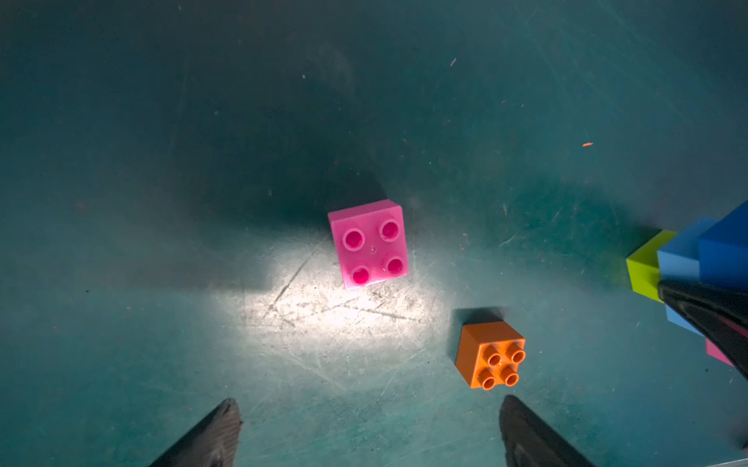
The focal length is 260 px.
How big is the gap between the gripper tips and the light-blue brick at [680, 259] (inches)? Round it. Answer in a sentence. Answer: From the fingertips, the distance to the light-blue brick at [680, 259] comes to 7in.
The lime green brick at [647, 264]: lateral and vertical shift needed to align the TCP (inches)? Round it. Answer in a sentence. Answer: Before approaching the lime green brick at [647, 264], the arm must first move 7in right and 0in up.
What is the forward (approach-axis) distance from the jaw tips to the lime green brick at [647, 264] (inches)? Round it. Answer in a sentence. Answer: The gripper's remaining advance to be level with the lime green brick at [647, 264] is 3in.
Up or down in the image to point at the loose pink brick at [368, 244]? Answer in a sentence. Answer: To point straight at the loose pink brick at [368, 244], the robot's hand shifts in its camera picture up.
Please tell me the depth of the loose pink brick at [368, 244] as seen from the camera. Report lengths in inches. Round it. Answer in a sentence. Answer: In camera coordinates, the loose pink brick at [368, 244] has a depth of 4in.
